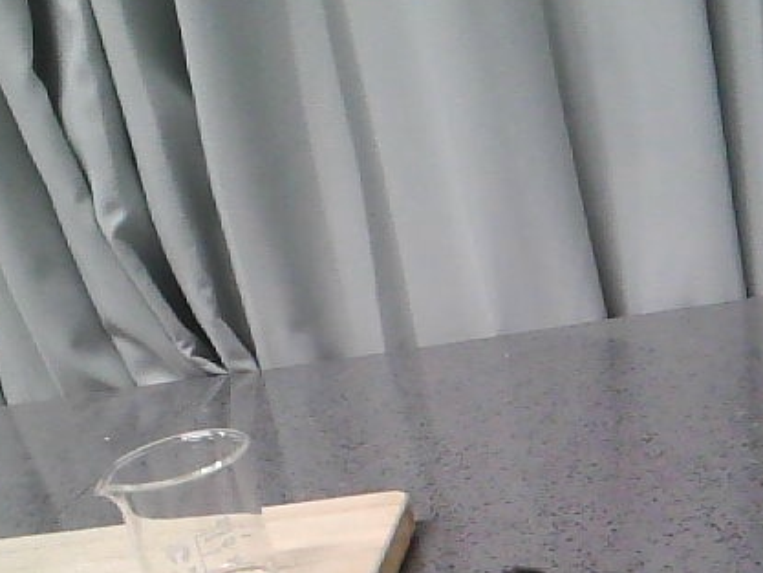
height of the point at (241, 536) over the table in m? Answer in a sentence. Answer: It's 0.046 m up.
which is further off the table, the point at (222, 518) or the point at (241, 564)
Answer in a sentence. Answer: The point at (222, 518) is higher.
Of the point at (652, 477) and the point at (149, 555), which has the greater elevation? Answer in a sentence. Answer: It's the point at (149, 555).
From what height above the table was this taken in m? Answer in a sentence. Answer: The camera is at 0.178 m.
